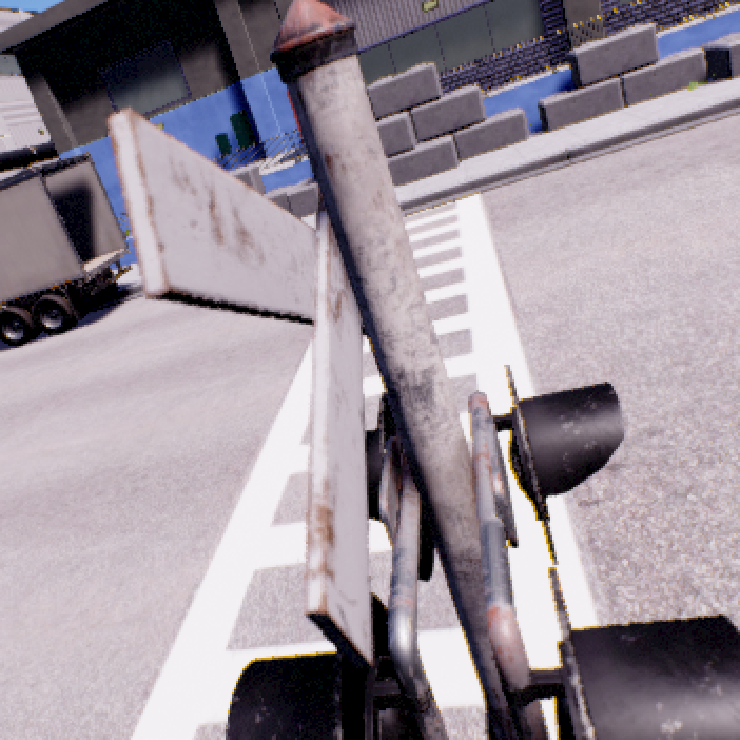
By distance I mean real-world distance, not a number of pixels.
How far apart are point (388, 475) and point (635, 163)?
14.7 metres

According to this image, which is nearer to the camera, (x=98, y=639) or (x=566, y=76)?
(x=98, y=639)

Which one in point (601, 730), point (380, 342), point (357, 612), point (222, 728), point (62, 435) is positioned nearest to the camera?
point (357, 612)

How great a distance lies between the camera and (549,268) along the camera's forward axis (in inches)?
392

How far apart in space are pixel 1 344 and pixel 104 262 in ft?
15.1

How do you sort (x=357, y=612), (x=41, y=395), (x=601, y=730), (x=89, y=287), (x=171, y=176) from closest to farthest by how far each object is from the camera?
1. (x=171, y=176)
2. (x=357, y=612)
3. (x=601, y=730)
4. (x=41, y=395)
5. (x=89, y=287)

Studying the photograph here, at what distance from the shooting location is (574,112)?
19.5m

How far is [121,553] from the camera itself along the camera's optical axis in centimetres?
612

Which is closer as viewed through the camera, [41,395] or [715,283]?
[715,283]

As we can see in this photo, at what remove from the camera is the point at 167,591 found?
538 centimetres

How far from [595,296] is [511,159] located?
10300mm

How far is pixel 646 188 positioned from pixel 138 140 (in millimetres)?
13024

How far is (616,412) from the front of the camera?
139 cm

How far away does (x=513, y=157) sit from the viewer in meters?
18.0

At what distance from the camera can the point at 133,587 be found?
556 cm

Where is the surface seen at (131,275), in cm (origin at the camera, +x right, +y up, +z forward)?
(-775, 307, 2086)

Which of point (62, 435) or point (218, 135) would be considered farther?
point (218, 135)

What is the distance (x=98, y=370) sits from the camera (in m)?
12.5

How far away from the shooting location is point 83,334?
632 inches

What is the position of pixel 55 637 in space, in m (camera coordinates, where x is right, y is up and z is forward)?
(-2.58, -2.19, 5.20)

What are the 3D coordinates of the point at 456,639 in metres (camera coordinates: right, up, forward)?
(0.49, -1.63, 4.19)

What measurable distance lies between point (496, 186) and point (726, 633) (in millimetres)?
16329

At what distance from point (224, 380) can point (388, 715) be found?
9.08 metres
